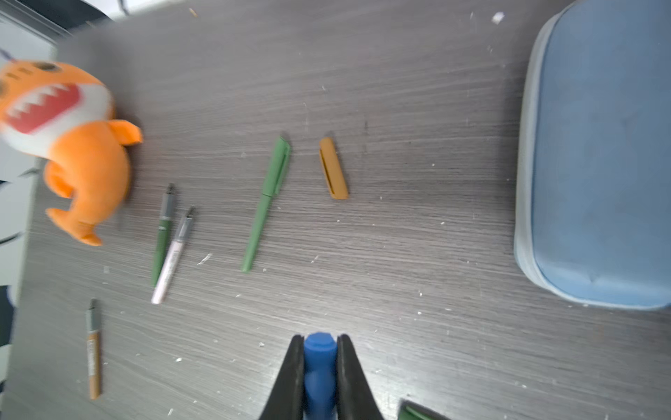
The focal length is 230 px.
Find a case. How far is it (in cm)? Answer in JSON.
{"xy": [598, 163], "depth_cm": 13.6}
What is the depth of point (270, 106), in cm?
26.8
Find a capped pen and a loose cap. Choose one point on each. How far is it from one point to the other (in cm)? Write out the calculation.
Capped pen: at (266, 203), depth ≈ 24.8 cm
Loose cap: at (333, 169), depth ≈ 22.2 cm
Offset across the image ≈ 7.4 cm
Depth offset = 24.8 − 22.2 = 2.6 cm
Total distance = √(offset across the image² + depth offset²) = √(7.4² + 2.6²) = 7.8 cm
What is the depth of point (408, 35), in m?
0.22
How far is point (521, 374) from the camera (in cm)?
16.8
